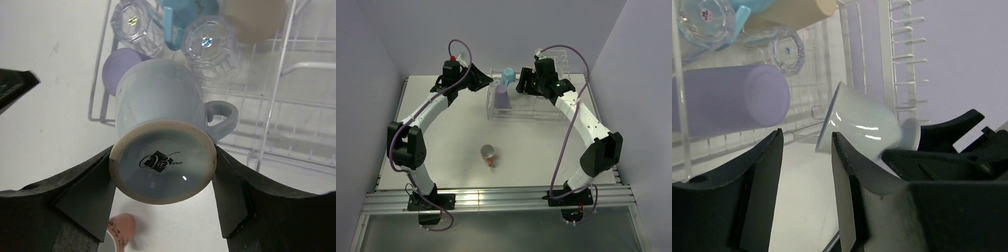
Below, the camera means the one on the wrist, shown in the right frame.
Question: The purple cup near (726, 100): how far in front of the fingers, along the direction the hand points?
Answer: Something like 59 mm.

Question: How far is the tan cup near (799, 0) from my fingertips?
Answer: Close to 237 mm.

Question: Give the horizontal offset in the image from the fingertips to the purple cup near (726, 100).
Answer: Approximately 76 mm left.

